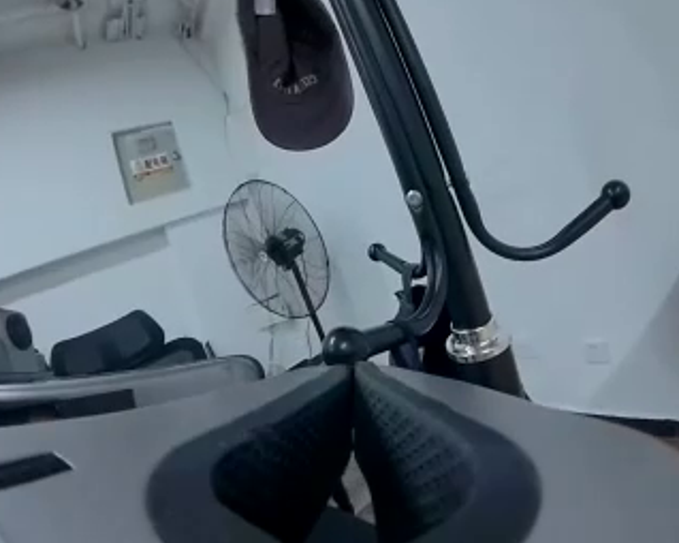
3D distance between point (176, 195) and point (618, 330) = 281.9 centimeters
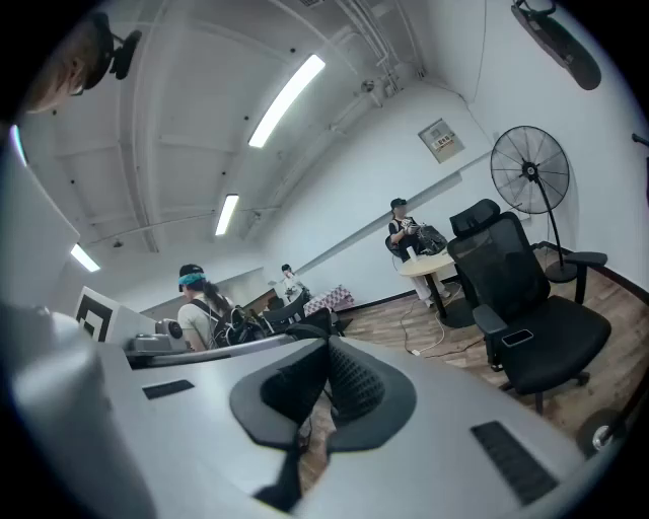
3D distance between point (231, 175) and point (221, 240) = 238.2 centimeters
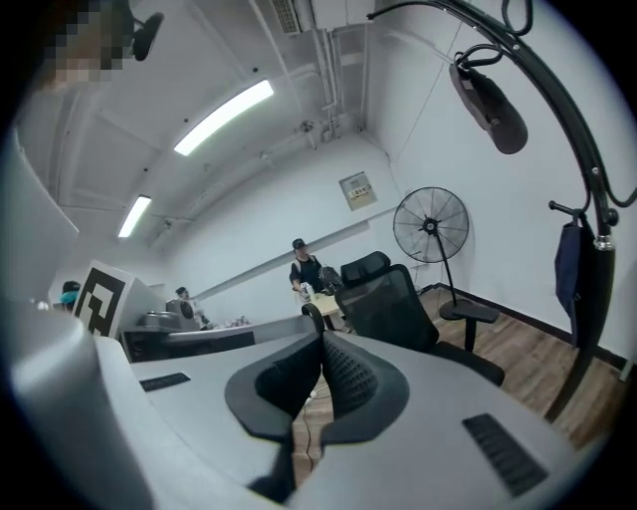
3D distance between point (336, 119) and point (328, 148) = 57.2 centimeters
